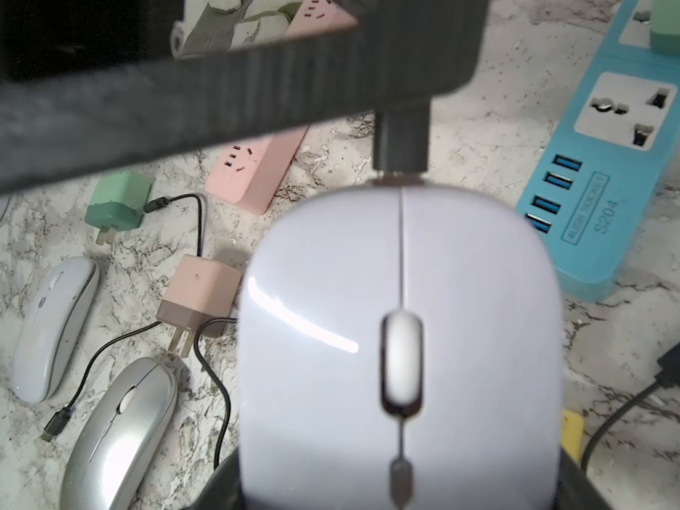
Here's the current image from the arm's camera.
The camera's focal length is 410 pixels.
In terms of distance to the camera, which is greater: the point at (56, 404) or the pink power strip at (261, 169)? the point at (56, 404)
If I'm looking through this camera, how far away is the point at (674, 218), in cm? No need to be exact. 18 centimetres
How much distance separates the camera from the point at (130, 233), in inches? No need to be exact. 15 inches
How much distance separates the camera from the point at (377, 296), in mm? 64 millimetres
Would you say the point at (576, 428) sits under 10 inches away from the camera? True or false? true
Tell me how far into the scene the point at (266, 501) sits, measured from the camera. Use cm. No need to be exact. 7 centimetres
